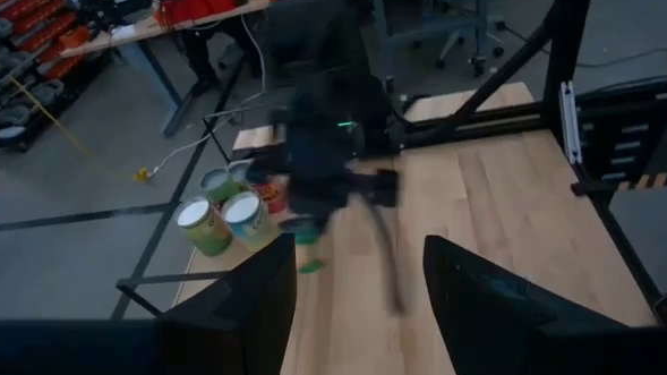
Give me the range from the camera to the spot at (255,81).
(1) 3.2 meters
(2) 5.4 meters
(3) 9.0 meters
(4) 15.1 meters

1

Give me the range from the camera to the spot at (473,8).
(1) 1.4 meters
(2) 2.3 meters

2

Give me the range from the camera to the spot at (52,103).
(1) 8.0 meters
(2) 1.8 meters
(3) 3.7 meters
(4) 0.8 meters

3

Give me the range from the camera to the spot at (427,146).
(1) 1.7 meters
(2) 0.8 meters
(3) 0.4 meters

2

Give me the range from the camera to the spot at (42,179).
(1) 26.1 meters
(2) 6.1 meters
(3) 12.6 meters
(4) 2.9 meters

4

